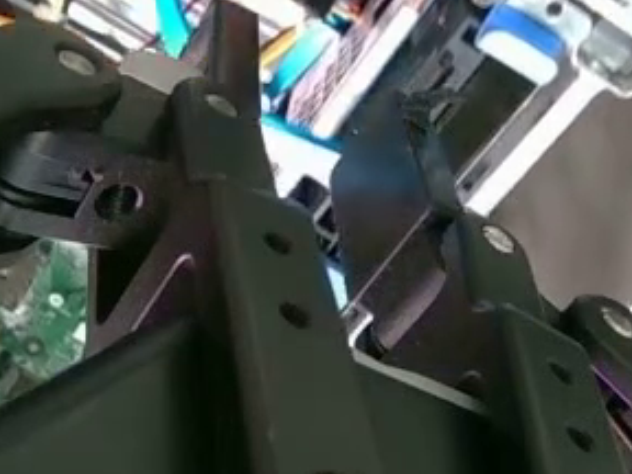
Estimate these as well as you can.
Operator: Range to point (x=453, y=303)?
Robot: 11.3 cm
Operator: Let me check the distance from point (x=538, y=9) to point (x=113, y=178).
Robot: 10.4 cm
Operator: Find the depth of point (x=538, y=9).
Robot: 17.2 cm
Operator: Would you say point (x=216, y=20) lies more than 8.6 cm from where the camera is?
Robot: yes
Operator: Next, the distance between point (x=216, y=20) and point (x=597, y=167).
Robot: 18.9 cm
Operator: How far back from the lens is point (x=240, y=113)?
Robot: 11.5 cm
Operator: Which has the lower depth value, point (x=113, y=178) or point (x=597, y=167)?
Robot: point (x=113, y=178)
